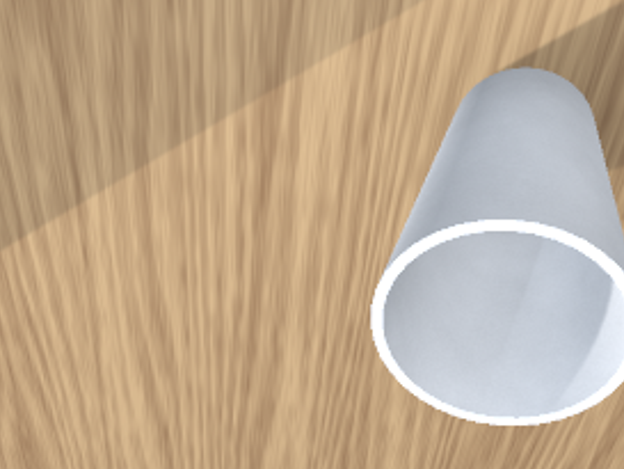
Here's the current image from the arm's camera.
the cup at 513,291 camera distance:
26.9 cm
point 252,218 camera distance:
34.2 cm
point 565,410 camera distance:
22.5 cm
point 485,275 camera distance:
27.4 cm
